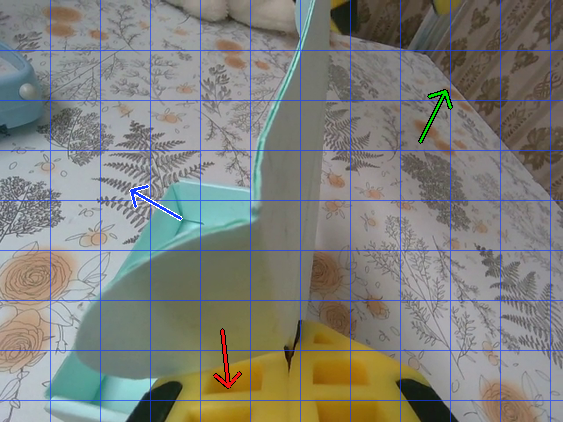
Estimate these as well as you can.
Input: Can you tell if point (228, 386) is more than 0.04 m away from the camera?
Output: Yes
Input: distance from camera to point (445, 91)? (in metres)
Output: 0.616 m
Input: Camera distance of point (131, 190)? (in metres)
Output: 0.278 m
